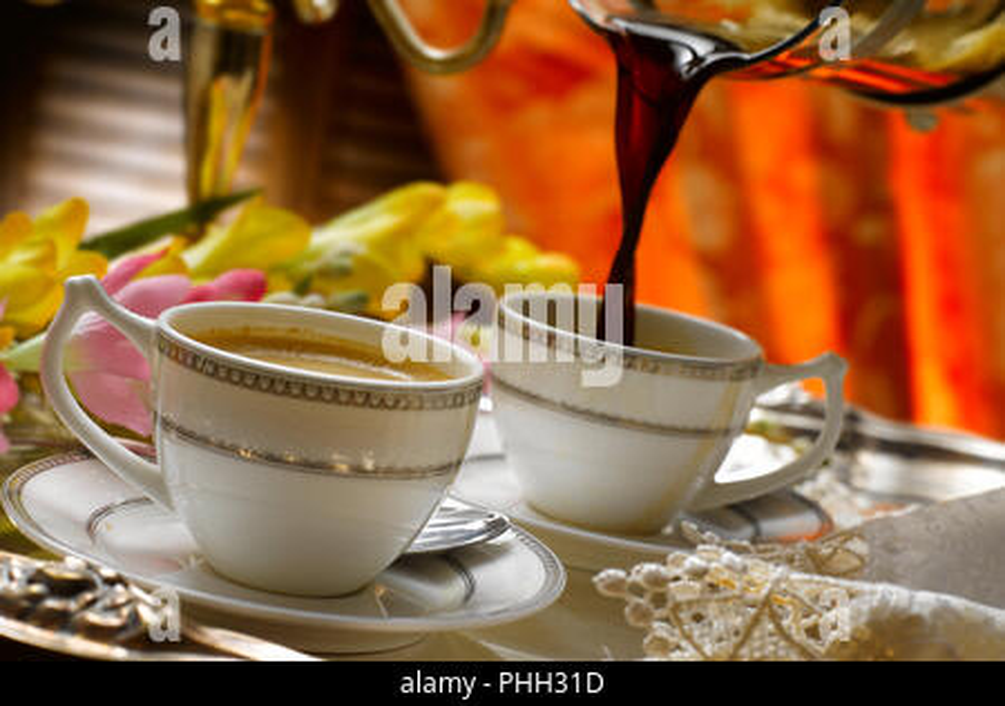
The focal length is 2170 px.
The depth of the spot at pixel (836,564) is 58.0 cm.
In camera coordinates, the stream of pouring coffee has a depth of 64.1 cm.
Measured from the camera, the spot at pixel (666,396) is 62.4 cm away.
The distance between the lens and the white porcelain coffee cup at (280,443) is 51.6 cm.
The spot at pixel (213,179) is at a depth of 89.4 cm.
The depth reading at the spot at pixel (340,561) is 53.5 cm.
